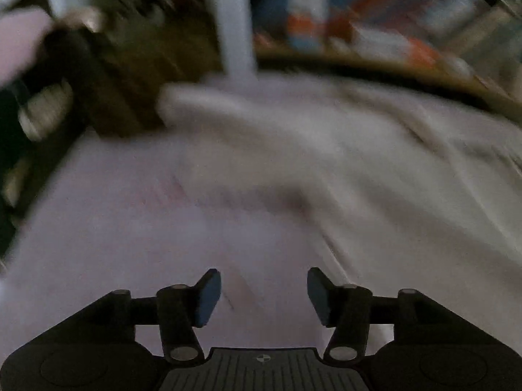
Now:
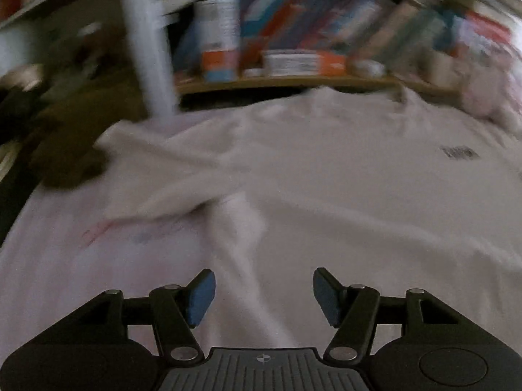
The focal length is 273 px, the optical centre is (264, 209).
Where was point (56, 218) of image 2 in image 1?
[108, 171]
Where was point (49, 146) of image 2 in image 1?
[110, 94]
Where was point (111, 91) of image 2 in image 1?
[183, 42]
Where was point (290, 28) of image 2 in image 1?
[383, 8]
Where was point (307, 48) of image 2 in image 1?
[397, 32]
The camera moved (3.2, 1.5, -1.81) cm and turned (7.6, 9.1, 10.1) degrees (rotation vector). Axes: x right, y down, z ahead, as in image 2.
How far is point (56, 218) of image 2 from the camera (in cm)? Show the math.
In image 1: (108, 171)
Lens distortion: too large to triangulate
Depth by eye: about 25.5 cm
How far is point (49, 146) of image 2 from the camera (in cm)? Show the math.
In image 1: (110, 94)
Lens distortion: too large to triangulate
Depth by eye: about 23.6 cm
